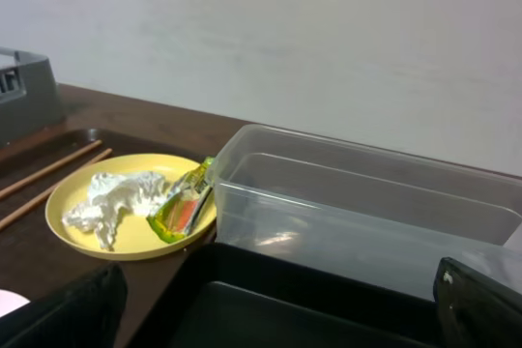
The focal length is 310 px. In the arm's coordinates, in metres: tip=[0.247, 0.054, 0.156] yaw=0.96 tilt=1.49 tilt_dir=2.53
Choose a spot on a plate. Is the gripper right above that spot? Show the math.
Plate: pixel (73, 232)
Spot straight below the gripper: below the image
Error right in the image ≈ -0.191 m
Error up in the image ≈ 0.177 m
Image right, in the arm's axes = (cos(yaw), sin(yaw)) = (cos(0.96), sin(0.96)) = (0.574, 0.819)
Image up, in the arm's axes = (-sin(yaw), cos(yaw)) = (-0.819, 0.574)
Move = error right × image right + error up × image up = -0.191 × (0.574, 0.819) + 0.177 × (-0.819, 0.574) = (-0.255, -0.055) m
Goal = tip + move = (0.247, 0.054) + (-0.255, -0.055) = (-0.008, -0.001) m
Distance to move = √((-0.255)² + (-0.055)²) = 0.261 m
Lined up (within 0.02 m)? 0.261 ≥ 0.02, so no
